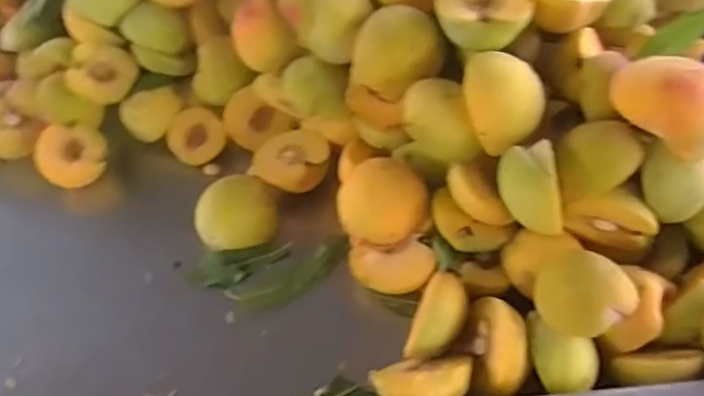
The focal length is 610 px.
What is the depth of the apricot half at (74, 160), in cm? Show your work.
Edge pixels: (32, 155), (107, 155)
Physical span ~ 6.7 cm
Span in the image = 107 - 32 = 75 px
Distance from the camera = focal length * physical span / span in the image = 610 * 6.7 / 75 = 54.5 cm
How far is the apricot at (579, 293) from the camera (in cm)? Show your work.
Edge pixels: (532, 294), (638, 294)
Physical span ~ 6.7 cm
Span in the image = 638 - 532 = 106 px
Distance from the camera = focal length * physical span / span in the image = 610 * 6.7 / 106 = 38.6 cm
